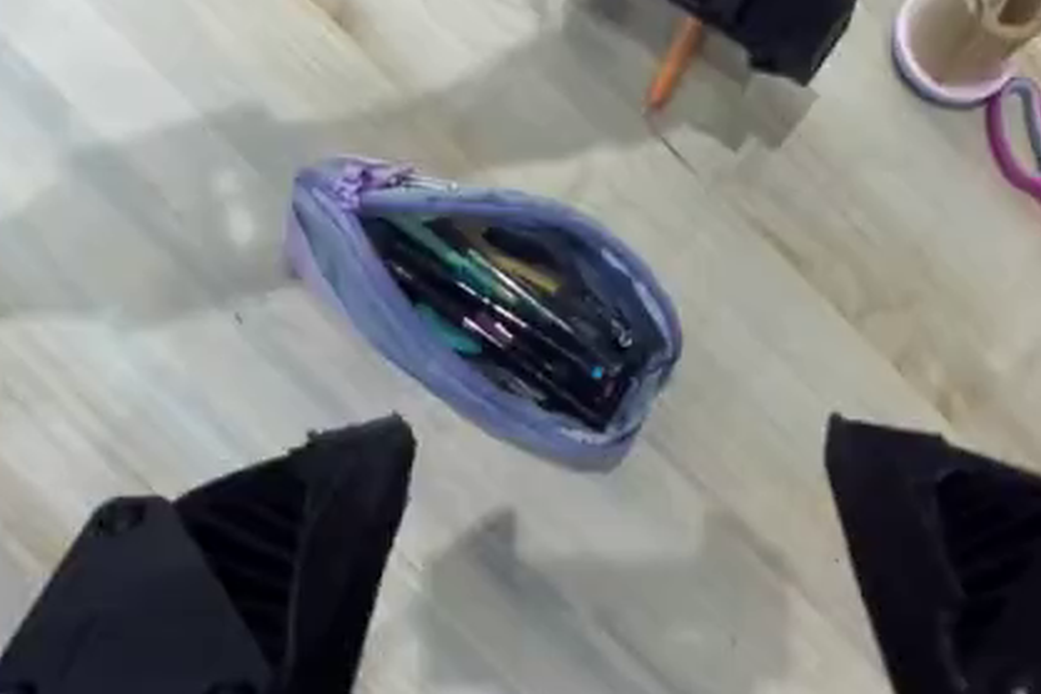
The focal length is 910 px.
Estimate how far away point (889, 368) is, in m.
0.540
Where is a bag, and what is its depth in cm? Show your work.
Location: (378, 213)
Edges: (296, 189), (657, 392)
Span in pixels = √((657 − 296)² + (392 − 189)²) = 414 px
Actual span ≈ 20.2 cm
Depth = focal length × actual span ÷ span in pixels = 910 × 20.2 ÷ 414 = 44.4 cm
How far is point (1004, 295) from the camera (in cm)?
55.6
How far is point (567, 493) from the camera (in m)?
0.506
